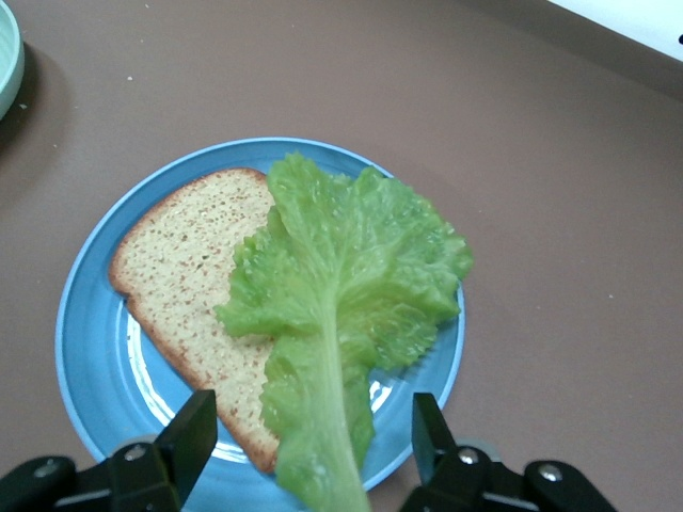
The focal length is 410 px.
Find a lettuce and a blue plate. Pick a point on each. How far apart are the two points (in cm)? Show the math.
Lettuce: pixel (352, 272), depth ≈ 19.0 cm
Blue plate: pixel (122, 392), depth ≈ 19.2 cm
Offset across the image ≈ 12.2 cm
Depth offset = 19.2 - 19.0 = 0.2 cm
Distance = sqrt(offset across the image^2 + depth offset^2) = sqrt(12.2^2 + 0.2^2) = 12.2 cm
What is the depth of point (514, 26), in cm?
34.7
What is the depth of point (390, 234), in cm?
20.7
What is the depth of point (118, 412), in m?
0.186
